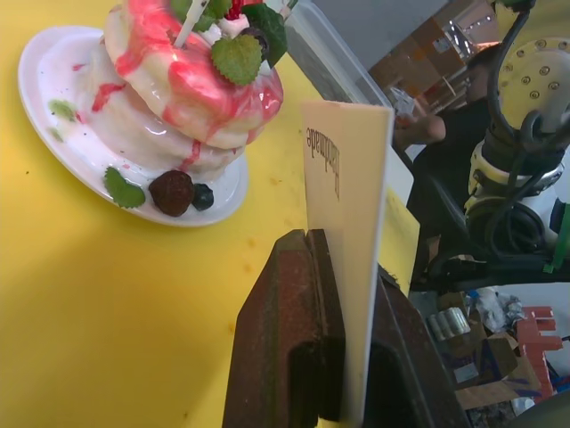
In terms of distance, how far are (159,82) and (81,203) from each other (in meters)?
0.062

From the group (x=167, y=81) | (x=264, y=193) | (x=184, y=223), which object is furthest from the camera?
(x=264, y=193)

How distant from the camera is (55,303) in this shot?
118 millimetres

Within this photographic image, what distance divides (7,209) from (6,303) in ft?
0.119

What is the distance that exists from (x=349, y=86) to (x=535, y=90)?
1.184 feet

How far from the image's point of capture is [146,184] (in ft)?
0.504

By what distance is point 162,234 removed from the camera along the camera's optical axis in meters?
0.169

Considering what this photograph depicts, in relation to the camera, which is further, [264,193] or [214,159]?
[264,193]

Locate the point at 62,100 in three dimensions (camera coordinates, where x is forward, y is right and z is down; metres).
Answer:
(0.149, -0.097, -0.049)

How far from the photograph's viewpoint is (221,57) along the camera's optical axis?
5.40 inches

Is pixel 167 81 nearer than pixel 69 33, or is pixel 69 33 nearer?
pixel 167 81

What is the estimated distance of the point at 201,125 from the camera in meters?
0.145

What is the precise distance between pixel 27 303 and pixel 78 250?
28 mm

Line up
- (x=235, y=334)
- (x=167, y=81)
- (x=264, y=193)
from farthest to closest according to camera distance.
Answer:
(x=264, y=193), (x=167, y=81), (x=235, y=334)

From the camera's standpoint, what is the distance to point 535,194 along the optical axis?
0.277 metres

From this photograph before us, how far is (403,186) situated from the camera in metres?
0.570

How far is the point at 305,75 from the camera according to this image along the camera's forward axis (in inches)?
18.90

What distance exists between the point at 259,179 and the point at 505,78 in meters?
0.184

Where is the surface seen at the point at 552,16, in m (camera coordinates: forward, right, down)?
(0.209, 0.160, -0.120)

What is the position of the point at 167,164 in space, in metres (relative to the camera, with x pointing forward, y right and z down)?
(0.157, -0.054, -0.023)

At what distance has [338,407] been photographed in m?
0.062

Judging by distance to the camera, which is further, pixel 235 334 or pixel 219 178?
pixel 219 178

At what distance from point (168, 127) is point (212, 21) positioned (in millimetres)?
47
